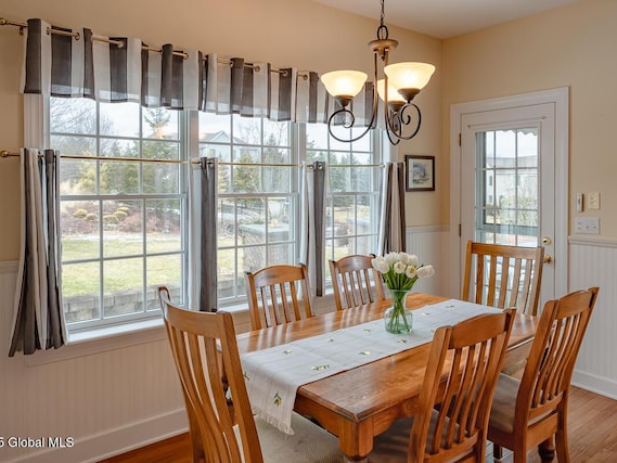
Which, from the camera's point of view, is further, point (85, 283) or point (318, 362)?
point (85, 283)

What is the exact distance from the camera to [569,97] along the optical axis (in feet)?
11.5

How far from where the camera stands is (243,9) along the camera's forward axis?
3.08 meters

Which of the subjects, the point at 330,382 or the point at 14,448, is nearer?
the point at 330,382

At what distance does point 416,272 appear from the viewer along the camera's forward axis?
217 centimetres

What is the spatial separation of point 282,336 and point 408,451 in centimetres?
76

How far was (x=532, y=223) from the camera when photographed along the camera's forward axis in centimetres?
377

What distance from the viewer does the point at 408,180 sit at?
413 cm

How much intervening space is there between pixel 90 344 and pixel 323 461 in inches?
58.0

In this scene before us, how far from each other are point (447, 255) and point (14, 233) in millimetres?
3349

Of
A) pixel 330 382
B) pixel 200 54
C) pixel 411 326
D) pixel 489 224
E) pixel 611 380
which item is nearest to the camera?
pixel 330 382

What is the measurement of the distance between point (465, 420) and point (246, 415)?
0.76 m

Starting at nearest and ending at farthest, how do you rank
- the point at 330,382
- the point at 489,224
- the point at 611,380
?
the point at 330,382
the point at 611,380
the point at 489,224

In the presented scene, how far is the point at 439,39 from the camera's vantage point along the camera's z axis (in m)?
4.30

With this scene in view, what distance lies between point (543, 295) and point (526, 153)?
1.09 metres

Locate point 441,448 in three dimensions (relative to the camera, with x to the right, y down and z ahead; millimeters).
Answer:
(456, 742, 1684)

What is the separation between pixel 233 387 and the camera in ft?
4.78

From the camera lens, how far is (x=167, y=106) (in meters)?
2.71

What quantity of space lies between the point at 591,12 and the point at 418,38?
4.19 feet

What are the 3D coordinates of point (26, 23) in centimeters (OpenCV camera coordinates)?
(-133, -98, 232)

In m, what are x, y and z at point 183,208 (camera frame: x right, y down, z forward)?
(-0.75, -0.14, 2.96)

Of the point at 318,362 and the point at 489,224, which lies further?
the point at 489,224

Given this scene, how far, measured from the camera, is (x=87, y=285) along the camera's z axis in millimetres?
2664
